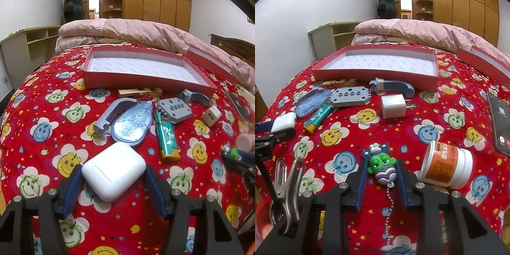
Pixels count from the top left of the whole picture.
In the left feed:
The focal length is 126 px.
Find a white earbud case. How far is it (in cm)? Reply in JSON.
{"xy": [113, 171], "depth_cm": 10.1}
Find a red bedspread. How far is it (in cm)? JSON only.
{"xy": [41, 110], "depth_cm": 16.7}
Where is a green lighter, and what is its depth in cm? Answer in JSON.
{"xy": [167, 138], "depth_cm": 13.7}
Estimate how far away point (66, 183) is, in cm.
8.7
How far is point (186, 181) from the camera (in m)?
0.115
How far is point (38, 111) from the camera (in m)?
0.165
